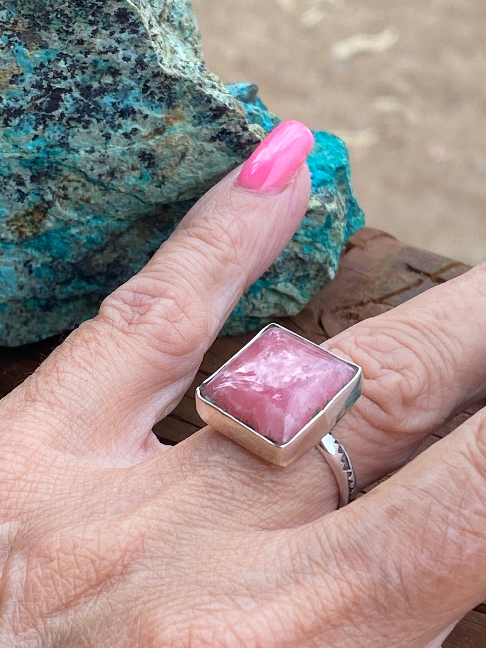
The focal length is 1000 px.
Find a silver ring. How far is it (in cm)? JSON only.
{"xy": [284, 400], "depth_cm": 14.8}
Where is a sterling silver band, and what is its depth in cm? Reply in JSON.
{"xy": [339, 468], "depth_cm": 15.9}
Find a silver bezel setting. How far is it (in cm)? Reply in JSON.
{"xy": [300, 436], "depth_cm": 14.8}
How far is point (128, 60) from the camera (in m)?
0.17
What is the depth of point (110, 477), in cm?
16.4
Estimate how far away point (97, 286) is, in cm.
20.6
